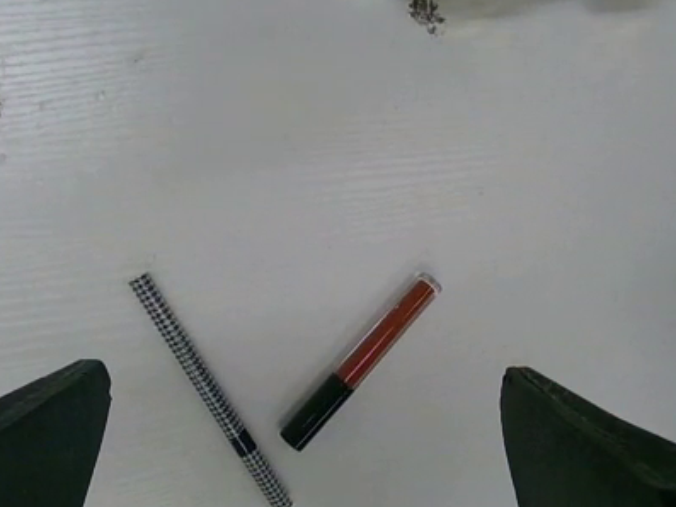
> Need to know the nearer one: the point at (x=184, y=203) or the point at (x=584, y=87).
The point at (x=184, y=203).
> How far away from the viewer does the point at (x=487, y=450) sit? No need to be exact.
0.34 meters.
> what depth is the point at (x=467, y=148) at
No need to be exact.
0.33 meters.
